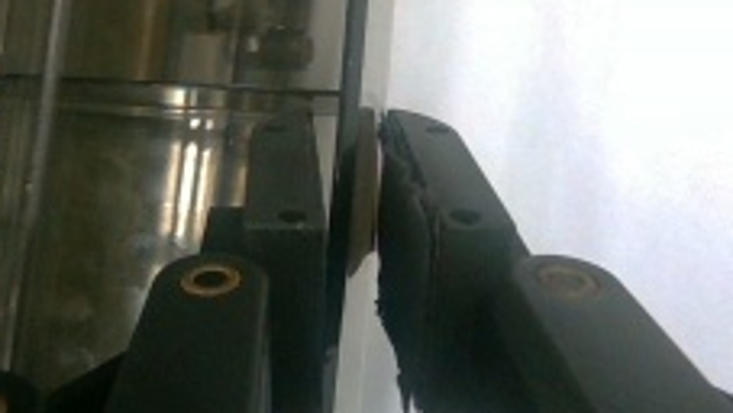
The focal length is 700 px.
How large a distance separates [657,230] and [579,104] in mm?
34

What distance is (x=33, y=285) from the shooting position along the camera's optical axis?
16.0cm

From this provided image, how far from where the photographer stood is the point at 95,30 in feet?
0.53

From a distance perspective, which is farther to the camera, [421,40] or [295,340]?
[421,40]

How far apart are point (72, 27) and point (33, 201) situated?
44mm

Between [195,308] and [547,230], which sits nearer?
[195,308]

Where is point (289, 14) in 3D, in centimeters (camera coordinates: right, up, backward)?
(-1.8, 4.4, -15.7)

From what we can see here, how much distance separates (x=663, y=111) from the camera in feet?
0.56

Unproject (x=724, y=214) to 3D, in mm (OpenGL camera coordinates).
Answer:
(79, -1, -168)

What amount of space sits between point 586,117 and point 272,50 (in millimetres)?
76

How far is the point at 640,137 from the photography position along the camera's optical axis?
0.17 m

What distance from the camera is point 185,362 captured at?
0.06m

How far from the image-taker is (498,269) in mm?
80

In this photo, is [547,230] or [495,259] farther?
[547,230]

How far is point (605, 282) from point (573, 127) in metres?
0.10

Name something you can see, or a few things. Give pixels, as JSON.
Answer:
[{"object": "drawer box", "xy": [1, 85]}]

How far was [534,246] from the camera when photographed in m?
0.17

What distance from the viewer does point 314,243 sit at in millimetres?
81
